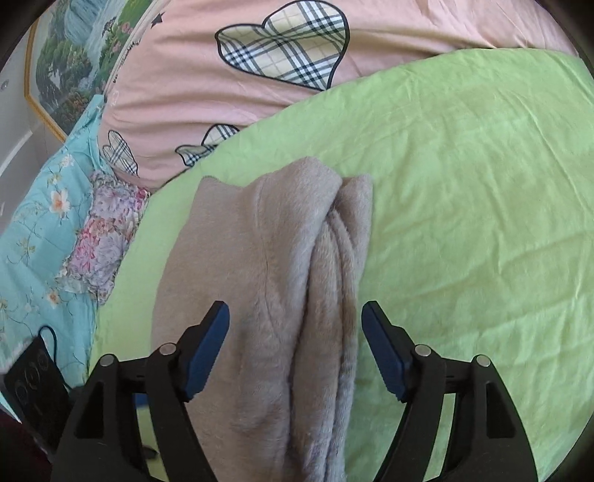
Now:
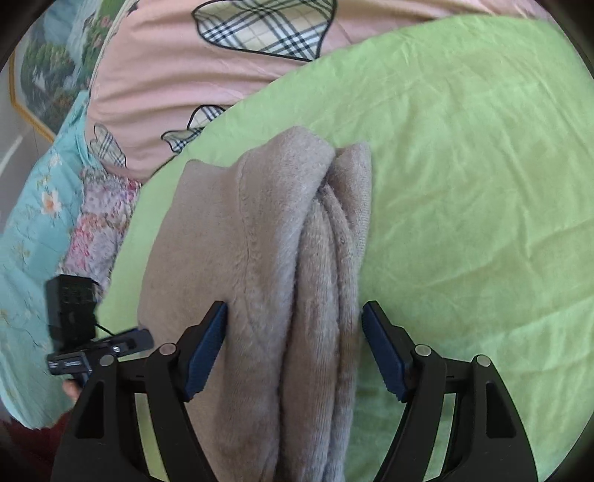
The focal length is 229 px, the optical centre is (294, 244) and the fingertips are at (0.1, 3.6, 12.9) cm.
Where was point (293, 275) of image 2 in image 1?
[306, 282]
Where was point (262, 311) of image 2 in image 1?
[280, 311]
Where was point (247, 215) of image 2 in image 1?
[265, 234]
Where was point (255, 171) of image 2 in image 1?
[273, 196]
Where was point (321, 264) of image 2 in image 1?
[328, 274]
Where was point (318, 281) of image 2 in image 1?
[326, 287]
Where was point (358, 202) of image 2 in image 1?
[360, 226]
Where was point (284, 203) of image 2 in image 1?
[299, 225]
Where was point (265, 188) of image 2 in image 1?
[283, 212]
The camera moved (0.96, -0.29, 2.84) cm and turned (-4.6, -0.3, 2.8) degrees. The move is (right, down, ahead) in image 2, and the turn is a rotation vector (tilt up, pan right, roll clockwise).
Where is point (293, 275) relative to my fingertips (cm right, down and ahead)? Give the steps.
Match in image 1: (306, 282)
Lens distortion: small
Corrected for the turn = (306, 282) rotated by (4.6, 0.3, -2.8) degrees = (308, 263)
Shift in x = 308 - 293 = 15 px
Pixels from centre = 308 - 294 = 14 px
Depth = (focal length * move right - pixels from centre * move ahead) / shift = (229 * 0.96 - 14 * 2.84) / 15 = (219.84 - 39.76) / 15 = 180.08 / 15 = 12.0 cm
Right of the camera = (x - centre x) * depth / focal length = (293 - 294) * 12.0 / 229 = -0.1 cm
Down from the camera = (y - centre y) * depth / focal length = (275 - 244) * 12.0 / 229 = 1.6 cm
Offset = (right, down, depth) - fingertips = (-0.1, 1.6, 12.0) - (0.1, 3.6, 12.9) = (-0.2, -2.0, -0.9) cm
Between the fingers? no
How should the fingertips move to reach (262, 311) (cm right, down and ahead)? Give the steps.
Match in image 1: (280, 311)
Lens distortion: small
Corrected for the turn = (280, 311) rotated by (4.6, 0.3, -2.8) degrees = (284, 292)
Shift in x = 284 - 262 = 22 px
Pixels from centre = 284 - 294 = -10 px
Depth = (focal length * move right - pixels from centre * move ahead) / shift = (229 * 0.96 - (-10) * 2.84) / 22 = (219.84 - (-28.4)) / 22 = 248.24 / 22 = 11.3 cm
Right of the camera ≈ -1.6 cm
Down from the camera ≈ 3.5 cm
Offset = (right, down, depth) - fingertips = (-1.6, 3.5, 11.3) - (0.1, 3.6, 12.9) = (-1.7, -0.1, -1.6) cm
Between the fingers? yes
